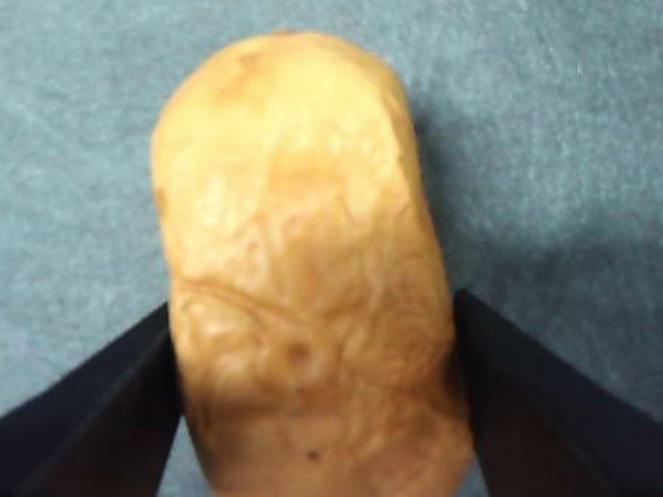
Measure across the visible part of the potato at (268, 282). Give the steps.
Actual size: about 4.3 cm
Opposite edges: (170, 297), (442, 257)
Apparent size = sqrt((442 - 170)^2 + (297 - 257)^2) = 275 px
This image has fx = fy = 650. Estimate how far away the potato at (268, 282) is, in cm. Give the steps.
Depth = focal length * actual size / apparent size = 650 * 4.3 / 275 = 10.2 cm
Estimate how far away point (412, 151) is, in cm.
10.7
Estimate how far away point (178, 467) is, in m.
0.143
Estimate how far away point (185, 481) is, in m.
0.143
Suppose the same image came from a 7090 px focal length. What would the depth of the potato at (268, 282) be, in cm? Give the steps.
Depth = focal length * actual size / apparent size = 7090 * 4.3 / 275 = 110.9 cm
